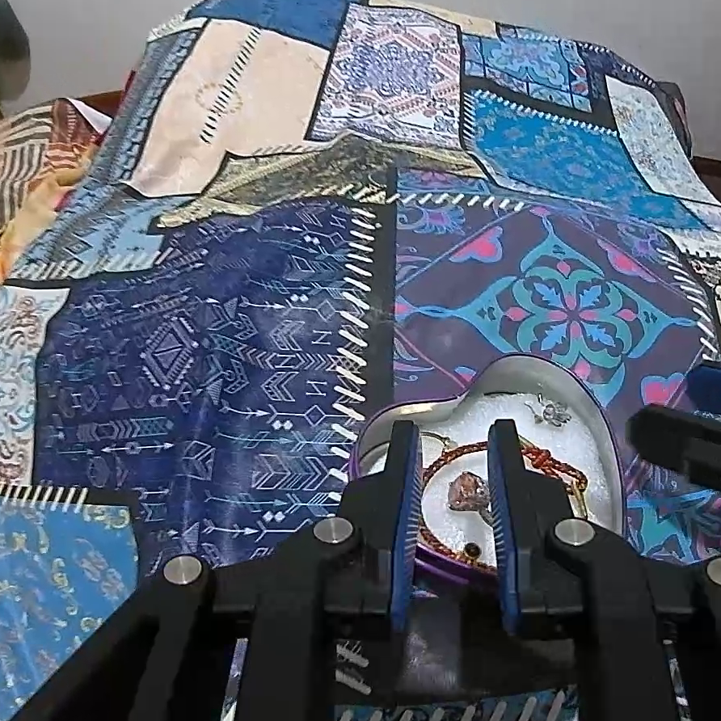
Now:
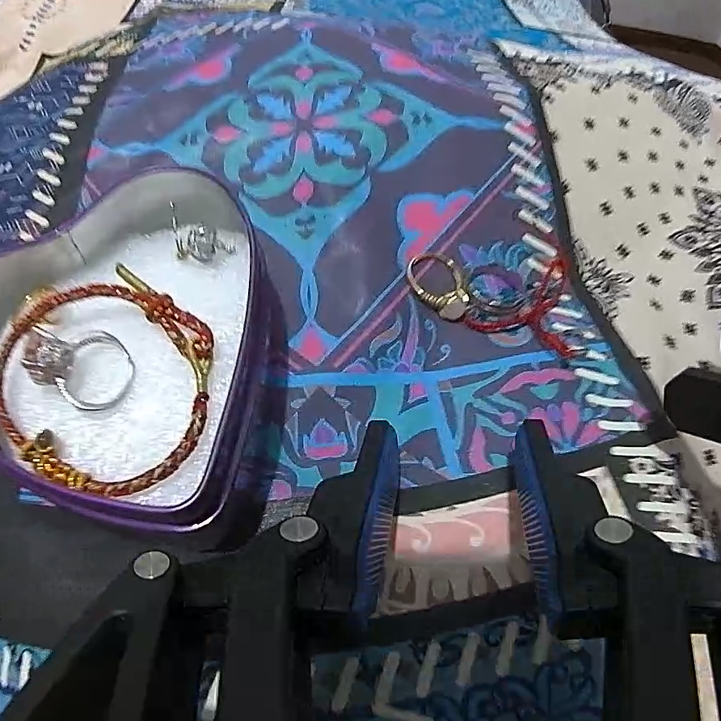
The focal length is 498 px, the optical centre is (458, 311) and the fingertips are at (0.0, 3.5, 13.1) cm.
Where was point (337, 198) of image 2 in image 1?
[606, 377]
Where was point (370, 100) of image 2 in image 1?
[616, 299]
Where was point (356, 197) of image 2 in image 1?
[618, 377]
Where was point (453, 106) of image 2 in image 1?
[666, 306]
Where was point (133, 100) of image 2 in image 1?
[423, 263]
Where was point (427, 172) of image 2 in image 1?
[657, 359]
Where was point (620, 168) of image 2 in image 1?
out of view
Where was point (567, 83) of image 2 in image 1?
out of view
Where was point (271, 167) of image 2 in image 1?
[554, 347]
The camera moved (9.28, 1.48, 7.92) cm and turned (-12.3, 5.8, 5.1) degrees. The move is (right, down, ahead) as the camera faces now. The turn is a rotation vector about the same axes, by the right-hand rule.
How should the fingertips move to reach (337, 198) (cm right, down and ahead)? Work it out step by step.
Match in image 1: (606, 377)
Lens distortion: small
Without the rotation = (606, 377) rotated by (12.3, -5.8, -5.1) degrees = (553, 259)
Disparity in x = 553 − 337 = 216 px
Pixels from centre = 553 − 458 = 95 px
Depth = (focal length × move right − pixels from centre × move ahead) ÷ disparity = (498 × 9.28 − 95 × 7.92) ÷ 216 = (4621.44 − 752.4) ÷ 216 = 3869.04 ÷ 216 = 17.9 cm
Right of the camera ≈ -4.5 cm
Down from the camera ≈ -4.2 cm
Offset = (right, down, depth) − fingertips = (-4.5, -4.2, 17.9) − (0.0, 3.5, 13.1) = (-4.5, -7.7, 4.8) cm
Between the fingers? no
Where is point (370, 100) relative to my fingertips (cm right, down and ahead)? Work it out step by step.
Match in image 1: (616, 299)
Lens distortion: too large to triangulate
Depth ≈ 18.9 cm
Right of the camera ≈ -3.6 cm
Down from the camera ≈ -8.7 cm
Offset = (right, down, depth) − fingertips = (-3.6, -8.7, 18.9) − (0.0, 3.5, 13.1) = (-3.6, -12.2, 5.8) cm
Between the fingers? no
